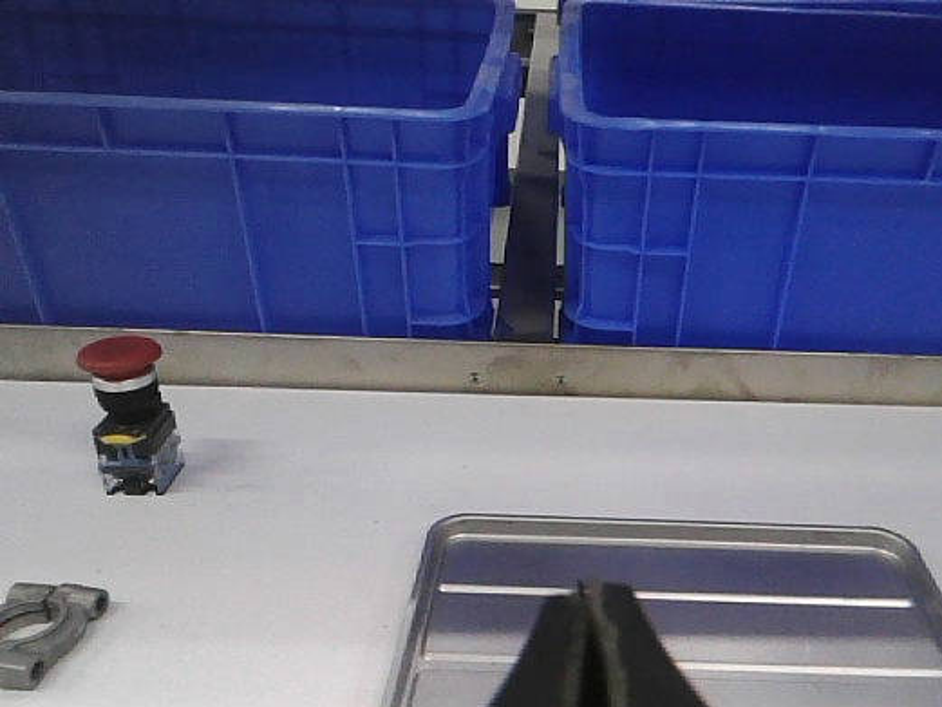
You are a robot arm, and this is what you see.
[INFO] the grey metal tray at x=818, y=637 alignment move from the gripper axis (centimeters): 10.1 right, 15.6 down
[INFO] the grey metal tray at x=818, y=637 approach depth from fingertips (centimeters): 23.2
